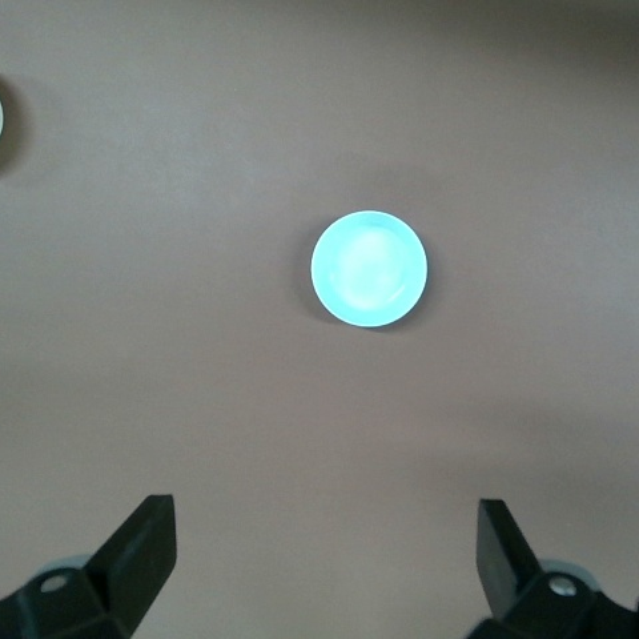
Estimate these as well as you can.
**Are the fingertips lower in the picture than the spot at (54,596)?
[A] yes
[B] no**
B

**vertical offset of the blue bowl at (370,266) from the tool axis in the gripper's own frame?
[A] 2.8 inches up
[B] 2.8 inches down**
A

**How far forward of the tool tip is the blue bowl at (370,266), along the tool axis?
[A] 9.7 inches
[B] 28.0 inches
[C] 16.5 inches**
C

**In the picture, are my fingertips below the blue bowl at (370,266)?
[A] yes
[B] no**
A

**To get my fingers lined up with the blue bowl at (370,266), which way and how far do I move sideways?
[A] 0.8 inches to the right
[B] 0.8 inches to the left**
A

